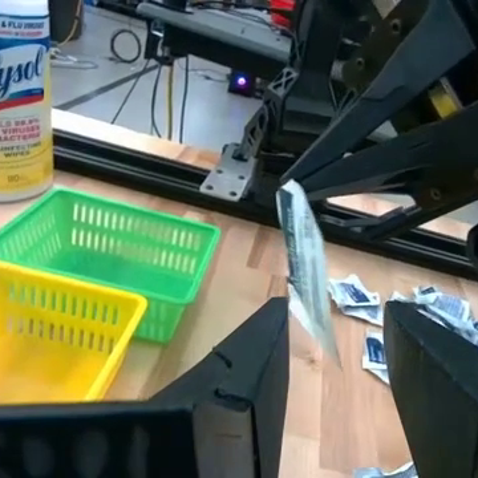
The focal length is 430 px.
Question: How far forward is the yellow bin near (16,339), measured from the fingertips along where the gripper points? A rough figure will do.
Answer: 161 millimeters

Question: need to line up on the yellow bin, how much each way
A rough figure will do.
Answer: Left: 212 millimeters, down: 111 millimeters

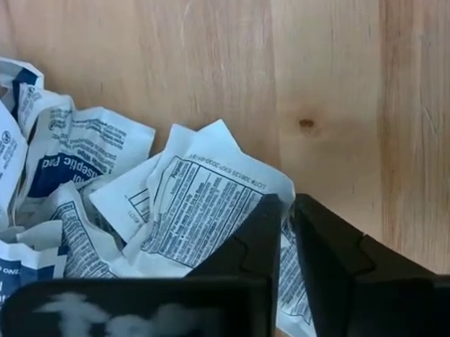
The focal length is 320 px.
Question: How far forward is the white packet strip near (91,143), measured from the fingertips along where the gripper points? A rough figure will do.
Answer: 7 millimeters

Question: need to line up on the white packet strip near (91,143), how much each way
A rough figure will do.
Answer: Left: 69 millimeters, up: 21 millimeters

